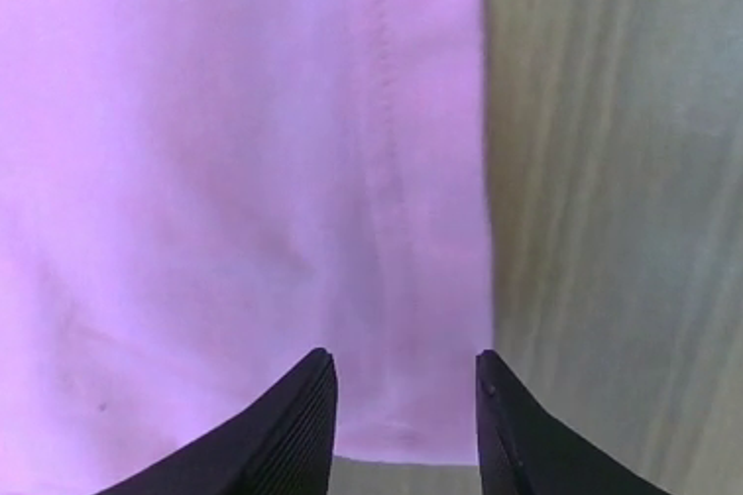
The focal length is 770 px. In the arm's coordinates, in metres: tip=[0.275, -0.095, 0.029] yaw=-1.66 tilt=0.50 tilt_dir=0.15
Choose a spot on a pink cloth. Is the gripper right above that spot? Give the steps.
Pink cloth: pixel (142, 46)
Going straight down, the gripper lands at: (417, 316)
Error right in the picture ≈ -0.051 m
Error up in the picture ≈ 0.057 m
Picture right, in the arm's axes = (cos(yaw), sin(yaw)) = (cos(-1.66), sin(-1.66)) = (-0.089, -0.996)
Picture up, in the arm's axes = (-sin(yaw), cos(yaw)) = (0.996, -0.089)
Move = error right × picture right + error up × picture up = -0.051 × (-0.089, -0.996) + 0.057 × (0.996, -0.089) = (0.061, 0.046) m
Goal = tip + move = (0.275, -0.095) + (0.061, 0.046) = (0.336, -0.049) m
Length of the move = √(0.061² + 0.046²) = 0.076 m
Lined up (within 0.02 m)? 0.076 ≥ 0.02, so no
